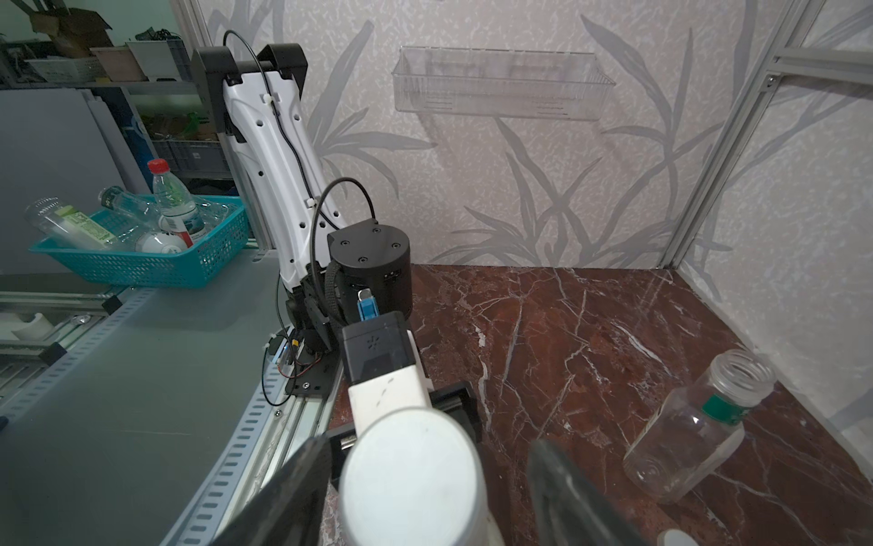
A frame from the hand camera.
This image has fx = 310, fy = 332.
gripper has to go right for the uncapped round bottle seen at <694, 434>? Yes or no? Yes.
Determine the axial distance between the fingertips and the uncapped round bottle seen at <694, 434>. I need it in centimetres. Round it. 15 cm ahead.
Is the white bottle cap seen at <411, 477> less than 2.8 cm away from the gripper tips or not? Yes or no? Yes.
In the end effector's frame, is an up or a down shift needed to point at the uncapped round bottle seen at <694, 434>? The gripper should go down.
